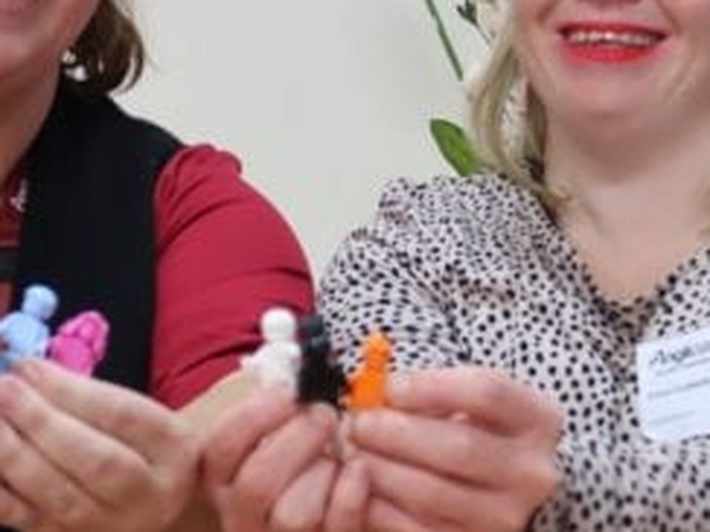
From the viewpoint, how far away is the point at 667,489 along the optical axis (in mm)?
1141

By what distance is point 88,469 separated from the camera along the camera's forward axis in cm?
107

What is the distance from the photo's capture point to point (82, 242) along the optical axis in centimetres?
135

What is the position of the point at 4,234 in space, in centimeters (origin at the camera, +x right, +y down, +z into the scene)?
(-26, -2, 135)

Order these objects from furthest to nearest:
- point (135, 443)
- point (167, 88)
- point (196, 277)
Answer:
1. point (167, 88)
2. point (196, 277)
3. point (135, 443)

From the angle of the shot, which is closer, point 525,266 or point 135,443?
point 135,443

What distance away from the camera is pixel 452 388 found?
1098 mm

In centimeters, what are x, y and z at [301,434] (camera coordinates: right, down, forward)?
(-3, 10, 112)

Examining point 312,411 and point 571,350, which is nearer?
point 312,411

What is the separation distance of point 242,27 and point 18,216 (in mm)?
1685

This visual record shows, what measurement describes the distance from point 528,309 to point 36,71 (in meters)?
0.40

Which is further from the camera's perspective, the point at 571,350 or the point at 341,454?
the point at 571,350

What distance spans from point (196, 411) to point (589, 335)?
1.07ft

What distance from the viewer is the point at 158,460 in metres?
1.11

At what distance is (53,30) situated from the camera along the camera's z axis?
1351 mm

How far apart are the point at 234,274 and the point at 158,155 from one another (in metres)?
0.15

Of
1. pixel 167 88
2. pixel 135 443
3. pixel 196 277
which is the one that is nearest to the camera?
pixel 135 443

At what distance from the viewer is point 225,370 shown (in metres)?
1.27

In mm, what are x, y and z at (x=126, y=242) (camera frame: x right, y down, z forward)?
(-168, -17, 1361)

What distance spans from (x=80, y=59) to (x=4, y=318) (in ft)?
1.15

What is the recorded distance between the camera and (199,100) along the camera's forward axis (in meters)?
3.05

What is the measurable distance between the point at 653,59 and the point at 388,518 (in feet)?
1.52

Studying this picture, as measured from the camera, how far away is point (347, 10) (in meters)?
2.93
